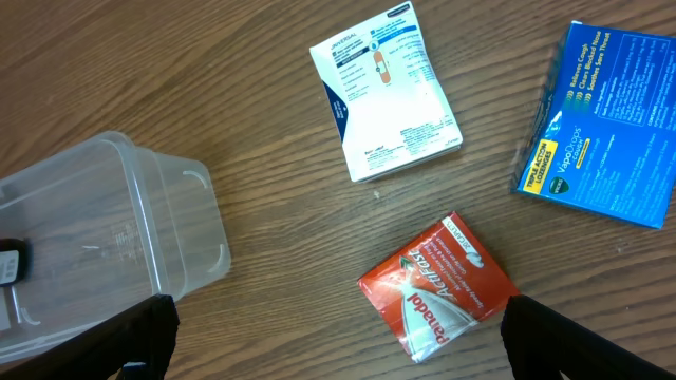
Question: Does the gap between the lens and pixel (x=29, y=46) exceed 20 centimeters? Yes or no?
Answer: Yes

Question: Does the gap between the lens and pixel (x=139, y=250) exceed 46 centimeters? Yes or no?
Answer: No

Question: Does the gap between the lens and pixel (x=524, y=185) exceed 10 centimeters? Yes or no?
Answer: Yes

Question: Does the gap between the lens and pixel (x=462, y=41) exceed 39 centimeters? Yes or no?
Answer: No

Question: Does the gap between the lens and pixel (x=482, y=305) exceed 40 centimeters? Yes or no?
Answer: No

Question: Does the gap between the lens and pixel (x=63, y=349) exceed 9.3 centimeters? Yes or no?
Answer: No

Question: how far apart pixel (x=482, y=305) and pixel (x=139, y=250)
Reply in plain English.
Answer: Roughly 31.9 centimeters.

